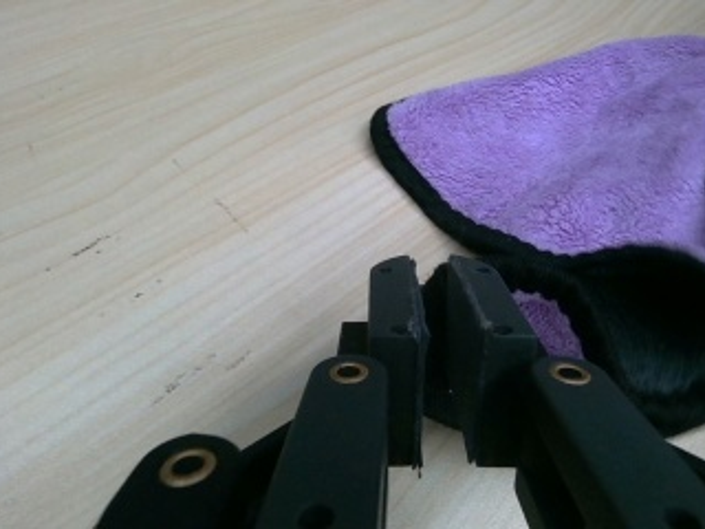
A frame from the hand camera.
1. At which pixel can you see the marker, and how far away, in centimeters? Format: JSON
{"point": null, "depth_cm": null}
2. how far away is the cloth at (602,155) from the surface at (604,455)
Give it in centimeters. Format: JSON
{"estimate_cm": 19.0}
3. The surface at (406,417) — depth (centimeters)? Format: JSON
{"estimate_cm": 8.1}
4. how far away is the surface at (232,142) from the camera in this shot
Give it in centimeters. Format: JSON
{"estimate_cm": 20.1}
